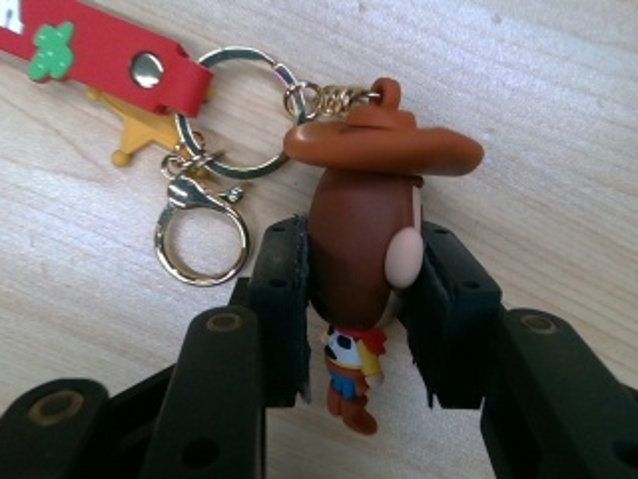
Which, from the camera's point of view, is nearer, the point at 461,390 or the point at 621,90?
the point at 461,390

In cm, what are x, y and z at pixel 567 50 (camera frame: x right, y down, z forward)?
(6.1, -4.6, 10.6)

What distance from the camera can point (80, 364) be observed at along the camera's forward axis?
0.375 feet

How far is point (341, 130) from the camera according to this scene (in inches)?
2.70

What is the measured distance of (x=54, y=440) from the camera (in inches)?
1.98

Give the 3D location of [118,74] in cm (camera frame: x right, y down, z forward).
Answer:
(-4.5, -3.7, 9.7)

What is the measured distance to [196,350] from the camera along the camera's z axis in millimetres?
63

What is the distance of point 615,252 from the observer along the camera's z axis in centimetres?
11.2

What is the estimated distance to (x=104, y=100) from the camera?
10.3 cm

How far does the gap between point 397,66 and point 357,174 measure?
0.049m

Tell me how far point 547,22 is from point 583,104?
0.022m

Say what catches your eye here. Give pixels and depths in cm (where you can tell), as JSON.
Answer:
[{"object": "small cowboy figure keychain", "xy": [361, 240], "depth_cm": 7.1}, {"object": "gold clasp", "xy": [200, 224], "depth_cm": 11.0}, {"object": "silver ring", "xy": [234, 112]}]

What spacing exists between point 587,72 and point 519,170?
29 mm

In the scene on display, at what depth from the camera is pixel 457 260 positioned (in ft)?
0.252

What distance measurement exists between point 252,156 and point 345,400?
6.1 centimetres

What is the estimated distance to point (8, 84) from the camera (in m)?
0.105
